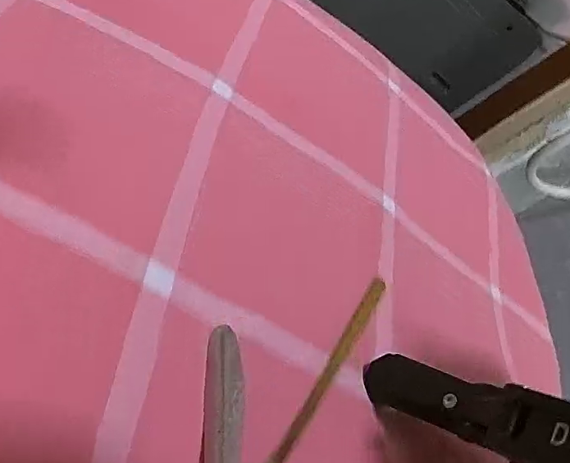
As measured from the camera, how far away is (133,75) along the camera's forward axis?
0.18m

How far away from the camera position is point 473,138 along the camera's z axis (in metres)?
0.87

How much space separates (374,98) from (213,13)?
0.11m

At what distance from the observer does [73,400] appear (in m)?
0.10

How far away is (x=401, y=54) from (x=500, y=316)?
0.95 meters

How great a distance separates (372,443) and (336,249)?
0.262 feet

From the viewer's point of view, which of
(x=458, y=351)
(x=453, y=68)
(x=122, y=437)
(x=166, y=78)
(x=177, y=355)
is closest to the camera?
(x=122, y=437)

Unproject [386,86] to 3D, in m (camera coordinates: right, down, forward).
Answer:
(0.065, -0.095, 0.312)

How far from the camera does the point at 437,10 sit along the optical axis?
1007 mm

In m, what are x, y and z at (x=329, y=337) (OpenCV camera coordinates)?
(0.016, 0.037, 0.175)

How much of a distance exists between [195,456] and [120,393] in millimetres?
25

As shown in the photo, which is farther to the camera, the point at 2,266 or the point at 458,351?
the point at 458,351

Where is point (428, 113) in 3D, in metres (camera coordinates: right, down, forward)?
(0.100, -0.086, 0.339)

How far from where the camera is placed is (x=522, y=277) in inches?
13.11

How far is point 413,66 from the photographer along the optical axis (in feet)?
3.69

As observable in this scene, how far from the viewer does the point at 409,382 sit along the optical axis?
0.16 m

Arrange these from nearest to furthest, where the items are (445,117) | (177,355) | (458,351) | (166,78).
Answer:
1. (177,355)
2. (166,78)
3. (458,351)
4. (445,117)

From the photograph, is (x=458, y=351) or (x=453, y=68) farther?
(x=453, y=68)

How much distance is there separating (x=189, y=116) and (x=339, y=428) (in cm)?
12.6

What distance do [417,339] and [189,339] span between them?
0.382ft

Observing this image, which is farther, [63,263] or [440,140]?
[440,140]

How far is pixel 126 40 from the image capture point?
0.625 feet

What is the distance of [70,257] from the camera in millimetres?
124
